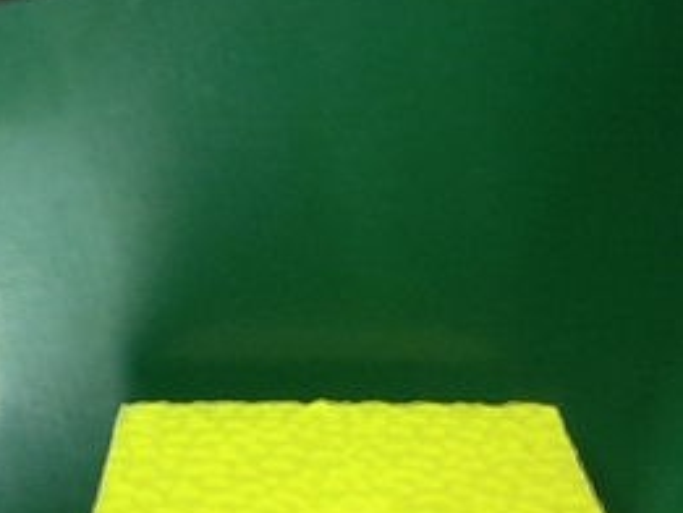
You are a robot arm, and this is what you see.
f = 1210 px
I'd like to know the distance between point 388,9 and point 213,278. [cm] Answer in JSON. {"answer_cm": 4.6}
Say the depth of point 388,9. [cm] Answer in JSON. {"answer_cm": 17.1}
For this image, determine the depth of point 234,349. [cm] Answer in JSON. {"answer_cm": 17.8}
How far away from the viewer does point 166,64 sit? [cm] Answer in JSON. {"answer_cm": 17.1}
